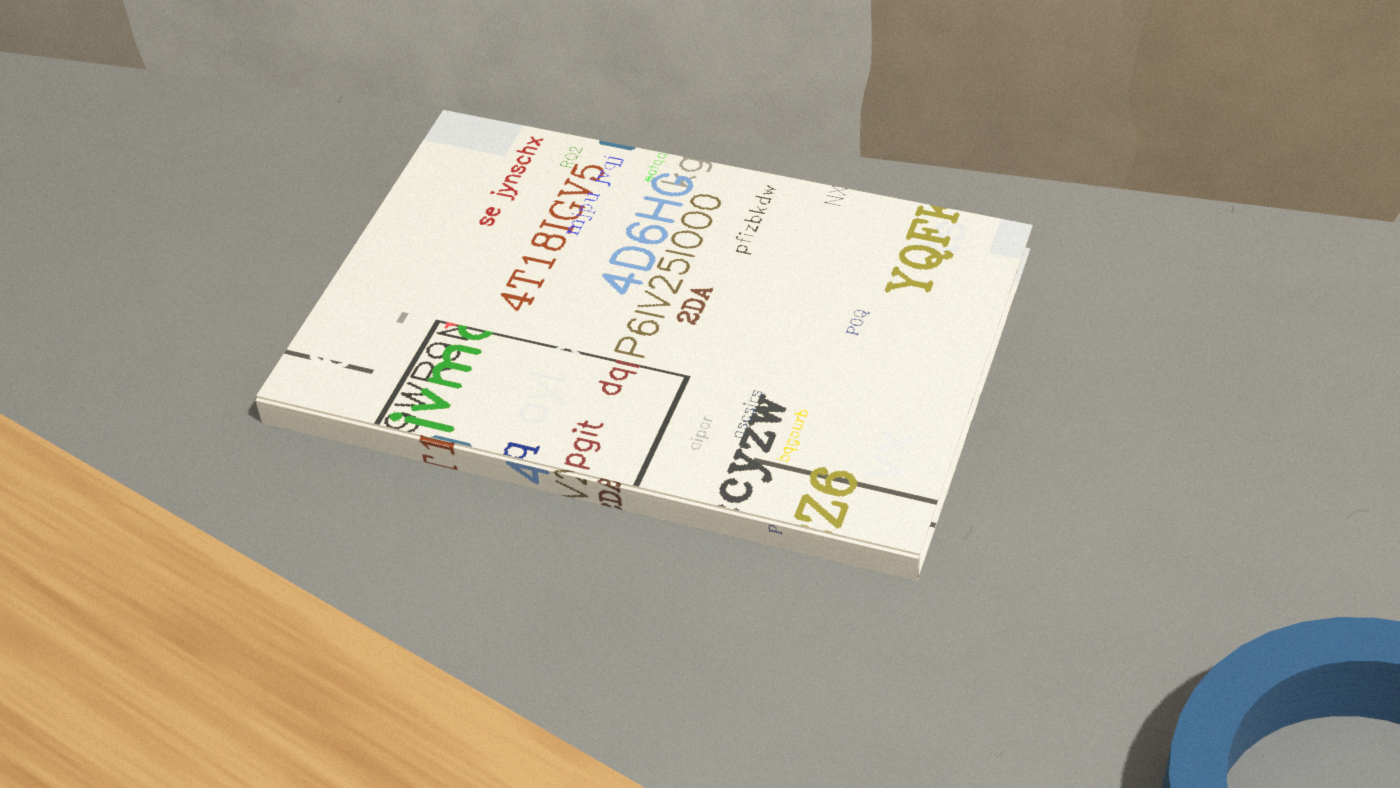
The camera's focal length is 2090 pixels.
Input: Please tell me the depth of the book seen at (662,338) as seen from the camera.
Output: 61.7 centimeters
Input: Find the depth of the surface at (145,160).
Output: 69.8 centimeters
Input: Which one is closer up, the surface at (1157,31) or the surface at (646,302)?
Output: the surface at (646,302)
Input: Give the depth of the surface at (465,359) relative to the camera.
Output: 61.4 centimeters
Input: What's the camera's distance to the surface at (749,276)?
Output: 63.3 centimeters
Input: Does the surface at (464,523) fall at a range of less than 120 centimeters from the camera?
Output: yes
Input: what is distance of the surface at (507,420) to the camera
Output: 59.7 centimeters
